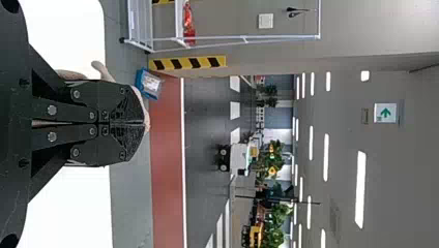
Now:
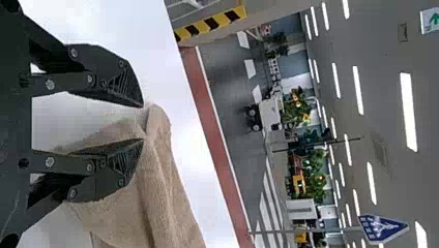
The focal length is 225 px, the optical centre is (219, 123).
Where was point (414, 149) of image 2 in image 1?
[360, 225]
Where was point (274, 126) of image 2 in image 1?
[240, 171]
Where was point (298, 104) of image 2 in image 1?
[272, 156]
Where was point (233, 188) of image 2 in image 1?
[179, 222]
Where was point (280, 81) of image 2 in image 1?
[262, 129]
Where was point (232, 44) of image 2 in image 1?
[222, 85]
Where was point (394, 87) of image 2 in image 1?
[353, 162]
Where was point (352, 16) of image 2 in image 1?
[332, 90]
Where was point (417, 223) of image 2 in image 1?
out of view
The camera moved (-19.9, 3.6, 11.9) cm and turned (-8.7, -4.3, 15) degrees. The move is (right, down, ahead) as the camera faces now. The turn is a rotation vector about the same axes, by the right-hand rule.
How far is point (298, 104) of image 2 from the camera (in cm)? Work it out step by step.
Same point in image 1: (272, 156)
Lens distortion: small
With the camera's turn undone = (272, 156) rotated by (8.7, 4.3, -15) degrees = (292, 105)
Parallax in x = 292 - 298 = -6 px, too small to triangulate
Estimated depth: about 951.3 cm
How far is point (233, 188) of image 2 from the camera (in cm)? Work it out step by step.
Same point in image 1: (179, 222)
Lens distortion: small
With the camera's turn undone = (179, 222) rotated by (8.7, 4.3, -15) degrees = (219, 188)
Parallax in x = 219 - 233 = -14 px
Pixels from centre = 219 - 219 = 0 px
Depth = (focal length * move right - pixels from centre * move ahead) / parallax = (225 * (-19.9) - 0 * 11.9) / (-14) = (-4477.5 - 0) / (-14) = -4477.5 / (-14) = 319.8 cm
